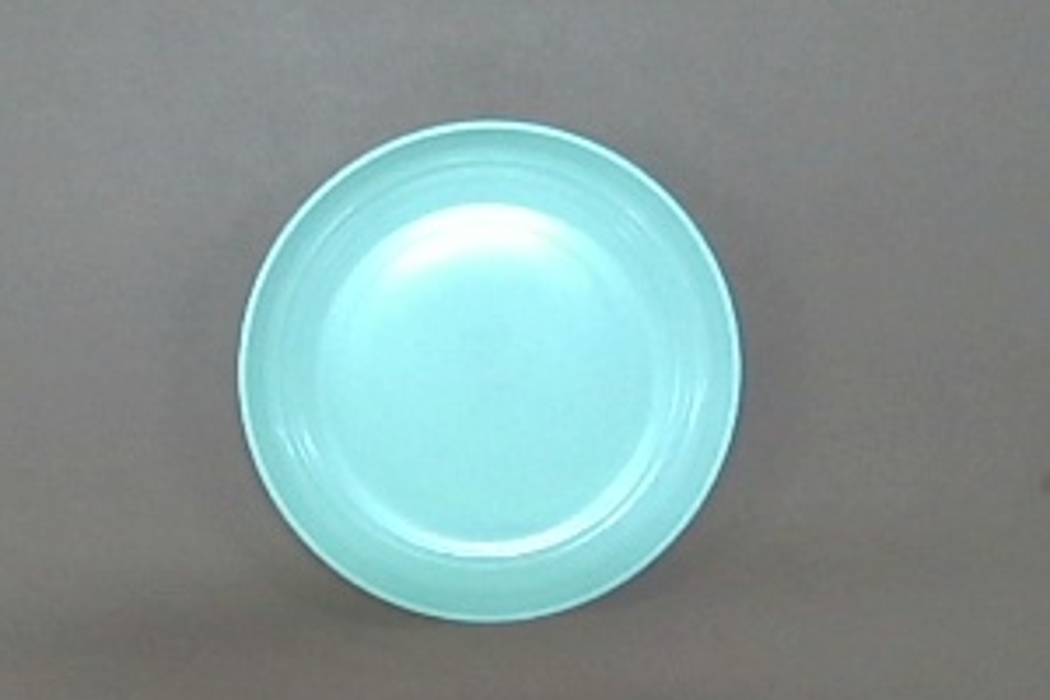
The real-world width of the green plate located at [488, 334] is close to 7.7 inches.
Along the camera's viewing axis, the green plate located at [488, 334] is 21.7 inches out.
